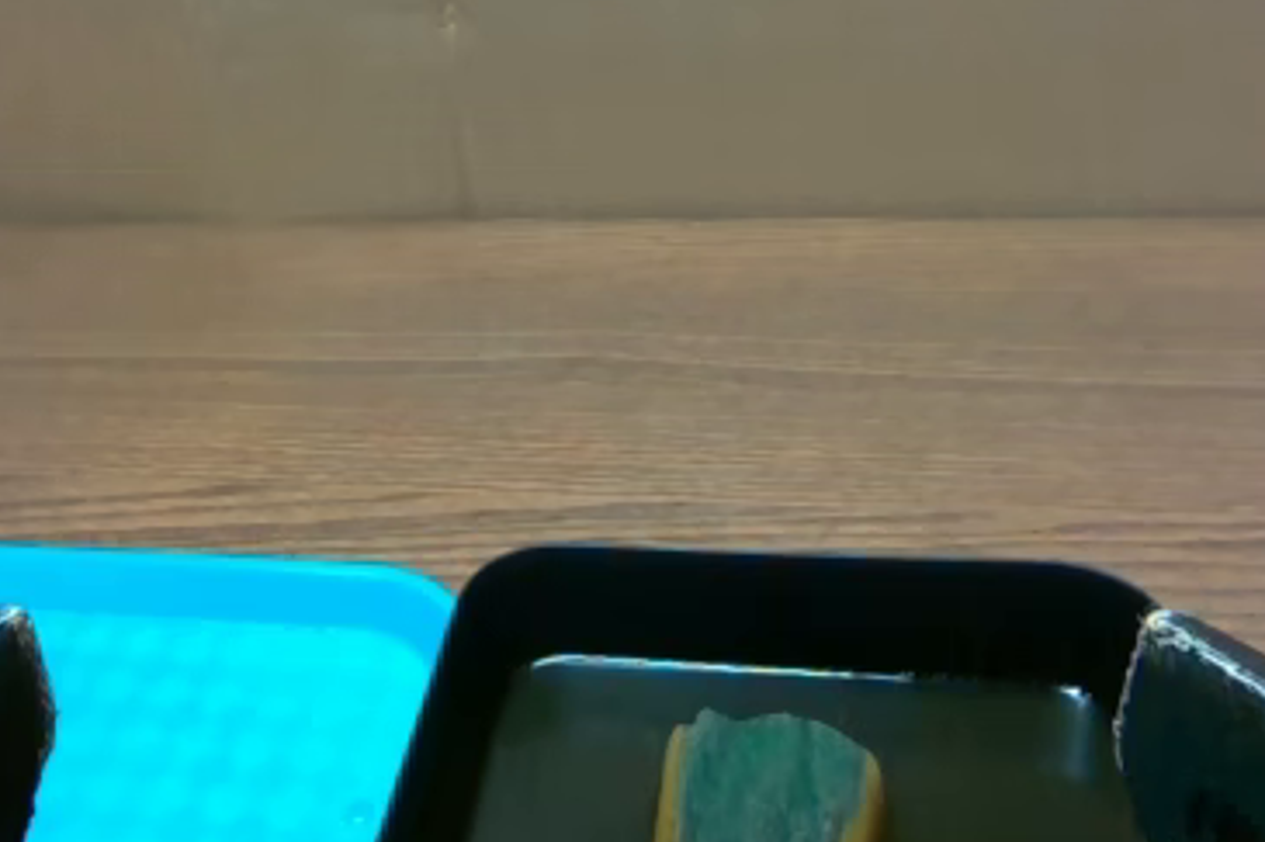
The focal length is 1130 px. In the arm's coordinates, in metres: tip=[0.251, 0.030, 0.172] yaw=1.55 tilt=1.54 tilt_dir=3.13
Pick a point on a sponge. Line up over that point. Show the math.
Sponge: at (771, 788)
Spot straight below the gripper: below the picture
Gap right in the picture ≈ 0.033 m
Gap up in the picture ≈ 0.110 m
Picture right, in the arm's axes = (cos(yaw), sin(yaw)) = (cos(1.55), sin(1.55)) = (0.021, 1.000)
Picture up, in the arm's axes = (-sin(yaw), cos(yaw)) = (-1.000, 0.021)
Move = gap right × picture right + gap up × picture up = 0.033 × (0.021, 1.000) + 0.110 × (-1.000, 0.021) = (-0.109, 0.035) m
Goal = tip + move = (0.251, 0.030) + (-0.109, 0.035) = (0.142, 0.065) m
Length of the move = √((-0.109)² + 0.035²) = 0.114 m
Lined up before the move (within 0.02 m)? 0.114 ≥ 0.02, so no
